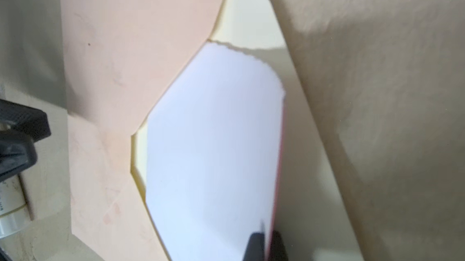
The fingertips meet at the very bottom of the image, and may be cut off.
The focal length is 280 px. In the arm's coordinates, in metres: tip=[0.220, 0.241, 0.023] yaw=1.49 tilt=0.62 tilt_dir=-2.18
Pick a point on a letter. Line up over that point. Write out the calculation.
Letter: pixel (216, 149)
Going straight down, the gripper lands at: (272, 237)
Error right in the picture: about -0.021 m
Error up in the picture: about 0.029 m
Picture right, in the arm's axes = (cos(yaw), sin(yaw)) = (cos(1.49), sin(1.49)) = (0.081, 0.997)
Picture up, in the arm's axes = (-sin(yaw), cos(yaw)) = (-0.997, 0.081)
Move = error right * picture right + error up * picture up = -0.021 * (0.081, 0.997) + 0.029 * (-0.997, 0.081) = (-0.031, -0.019) m
Goal = tip + move = (0.220, 0.241) + (-0.031, -0.019) = (0.189, 0.222) m
Length of the move = sqrt((-0.031)^2 + (-0.019)^2) = 0.036 m
Already lined up (within 0.02 m)? 0.036 >= 0.02, so no
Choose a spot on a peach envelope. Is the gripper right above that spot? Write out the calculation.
Peach envelope: pixel (131, 56)
Going straight down, the gripper lands at: (272, 237)
Error right in the picture: about -0.069 m
Error up in the picture: about 0.062 m
Picture right, in the arm's axes = (cos(yaw), sin(yaw)) = (cos(1.49), sin(1.49)) = (0.081, 0.997)
Picture up, in the arm's axes = (-sin(yaw), cos(yaw)) = (-0.997, 0.081)
Move = error right * picture right + error up * picture up = -0.069 * (0.081, 0.997) + 0.062 * (-0.997, 0.081) = (-0.067, -0.064) m
Goal = tip + move = (0.220, 0.241) + (-0.067, -0.064) = (0.153, 0.177) m
Length of the move = sqrt((-0.067)^2 + (-0.064)^2) = 0.093 m
Lined up (within 0.02 m)? 0.093 >= 0.02, so no
